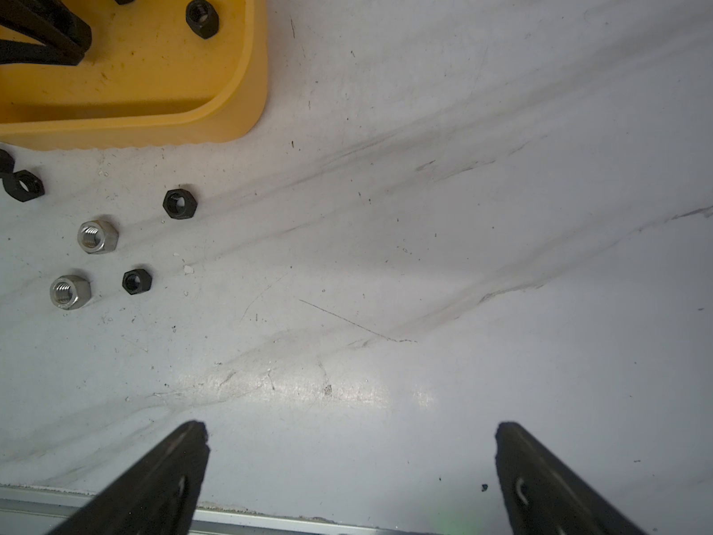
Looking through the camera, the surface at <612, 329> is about 233 millimetres away.
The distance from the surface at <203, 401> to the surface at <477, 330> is 229 millimetres.
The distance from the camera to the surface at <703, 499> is 232 millimetres.
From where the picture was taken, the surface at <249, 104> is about 205 millimetres away.
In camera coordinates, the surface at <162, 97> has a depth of 240 millimetres.
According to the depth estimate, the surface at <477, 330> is 237 millimetres from the camera.
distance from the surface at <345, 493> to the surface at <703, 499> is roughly 274 millimetres
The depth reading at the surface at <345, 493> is 242 millimetres.
